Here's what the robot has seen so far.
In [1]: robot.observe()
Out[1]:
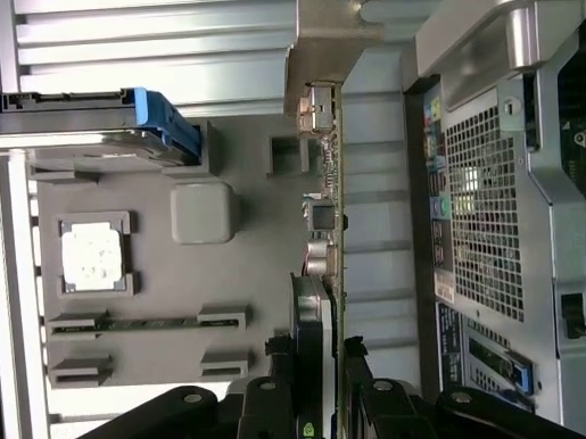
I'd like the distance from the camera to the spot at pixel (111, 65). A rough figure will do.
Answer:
~36 cm
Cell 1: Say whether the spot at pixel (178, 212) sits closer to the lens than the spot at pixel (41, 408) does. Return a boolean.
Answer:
True
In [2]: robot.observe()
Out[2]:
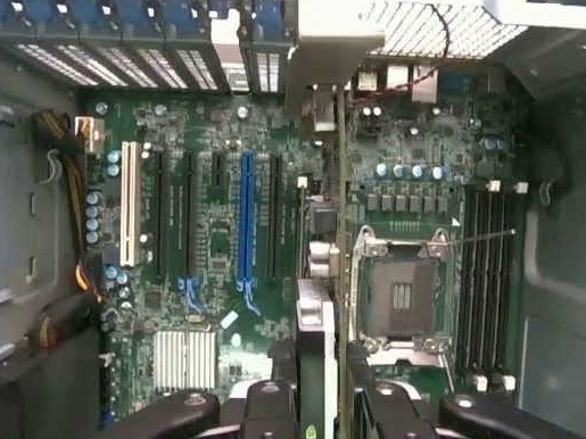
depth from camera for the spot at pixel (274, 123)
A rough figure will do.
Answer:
~35 cm
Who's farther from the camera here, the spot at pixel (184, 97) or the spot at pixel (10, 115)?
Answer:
The spot at pixel (184, 97)
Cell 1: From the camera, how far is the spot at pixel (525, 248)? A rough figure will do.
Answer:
~21 cm
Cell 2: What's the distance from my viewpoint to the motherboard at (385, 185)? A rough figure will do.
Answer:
~36 cm
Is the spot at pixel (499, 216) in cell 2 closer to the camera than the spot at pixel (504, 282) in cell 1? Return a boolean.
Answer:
False
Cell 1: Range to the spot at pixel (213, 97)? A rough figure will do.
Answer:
~36 cm
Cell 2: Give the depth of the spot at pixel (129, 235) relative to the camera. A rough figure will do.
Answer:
~34 cm
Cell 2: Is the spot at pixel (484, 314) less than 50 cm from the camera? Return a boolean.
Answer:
True
